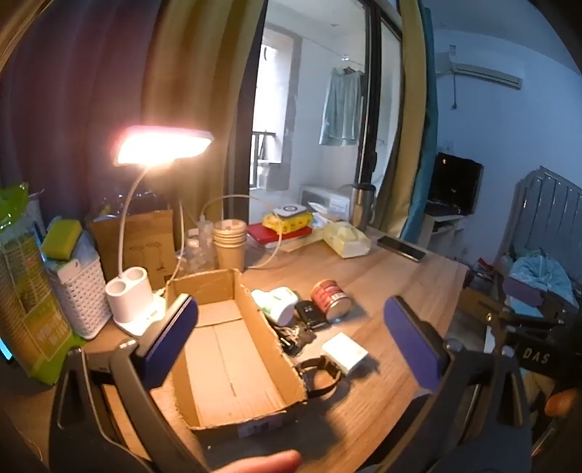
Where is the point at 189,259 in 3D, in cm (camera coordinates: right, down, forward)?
(-20.2, 5.0, 42.2)

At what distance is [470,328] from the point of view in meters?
1.106

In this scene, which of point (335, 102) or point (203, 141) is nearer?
point (203, 141)

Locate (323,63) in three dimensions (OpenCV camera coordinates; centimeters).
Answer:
(42.7, -209.4, 209.7)

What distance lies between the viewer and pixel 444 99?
1.489m

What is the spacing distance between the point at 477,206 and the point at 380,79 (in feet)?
4.941

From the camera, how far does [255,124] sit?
244.2 cm

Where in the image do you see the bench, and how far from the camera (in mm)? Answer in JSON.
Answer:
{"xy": [382, 262], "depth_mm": 577}

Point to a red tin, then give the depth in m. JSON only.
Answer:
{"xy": [330, 300], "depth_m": 0.358}

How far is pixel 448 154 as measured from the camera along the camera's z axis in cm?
151.5

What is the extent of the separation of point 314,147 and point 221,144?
2341mm

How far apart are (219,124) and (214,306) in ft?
1.355

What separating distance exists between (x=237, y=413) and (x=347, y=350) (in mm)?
175

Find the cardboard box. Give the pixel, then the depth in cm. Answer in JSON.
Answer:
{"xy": [226, 349], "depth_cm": 29.4}

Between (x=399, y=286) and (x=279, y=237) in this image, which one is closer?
(x=399, y=286)

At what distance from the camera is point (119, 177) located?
348 millimetres

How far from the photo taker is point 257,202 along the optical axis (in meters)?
2.381

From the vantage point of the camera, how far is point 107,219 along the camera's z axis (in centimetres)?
28.2

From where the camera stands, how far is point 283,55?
1975 millimetres

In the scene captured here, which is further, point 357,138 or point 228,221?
point 357,138
